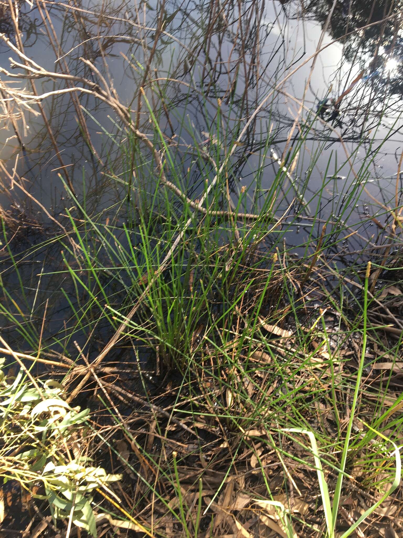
Q: distance from the brown dry leaf at (118, 523) to the dry brown stick at (150, 407) in millimeters? Just the number.
A: 206
Q: What's the depth to the point at (142, 365) in millimeters? Just the number.
A: 931
Q: Is the point at (40, 223) nearer the camera than the dry brown stick at (150, 407), or is it the reverse?
A: dry brown stick at (150, 407)
